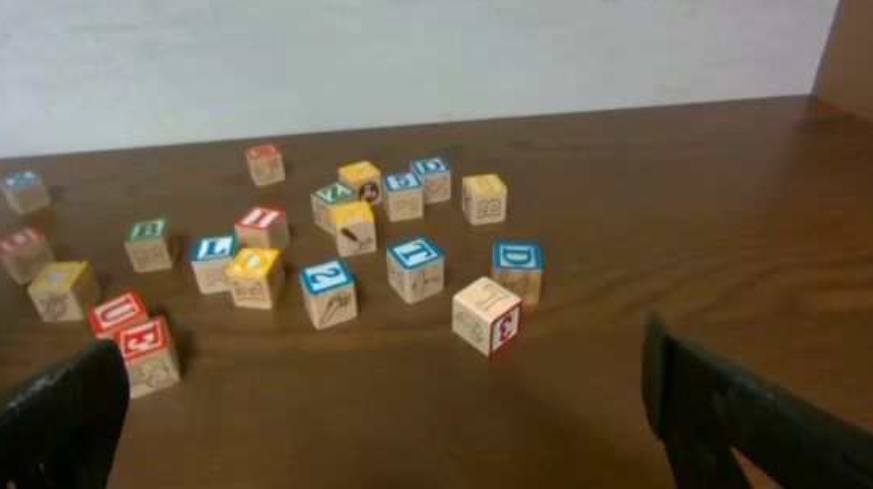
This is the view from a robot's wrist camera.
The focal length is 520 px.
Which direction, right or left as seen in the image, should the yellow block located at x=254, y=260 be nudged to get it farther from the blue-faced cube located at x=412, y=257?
left
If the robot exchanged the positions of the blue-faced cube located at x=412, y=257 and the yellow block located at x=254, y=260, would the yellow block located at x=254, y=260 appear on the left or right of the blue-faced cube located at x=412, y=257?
right
